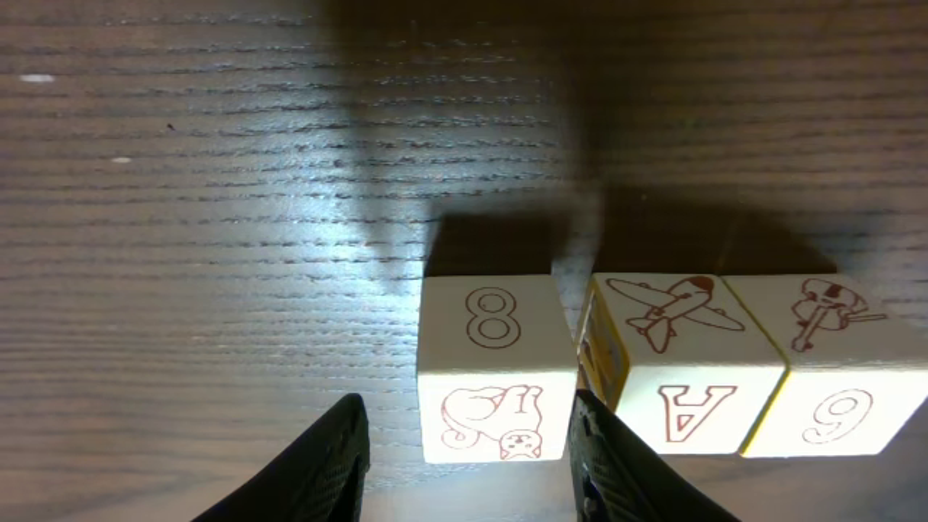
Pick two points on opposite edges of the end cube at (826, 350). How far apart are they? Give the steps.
Real span ≈ 4.0 cm
Endpoints: (824, 275), (831, 456)
Span in pixels = √((831 - 824)² + (456 - 275)²) = 181 px
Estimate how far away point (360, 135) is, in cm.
9.0
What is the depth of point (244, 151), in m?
0.091
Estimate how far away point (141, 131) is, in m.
0.089
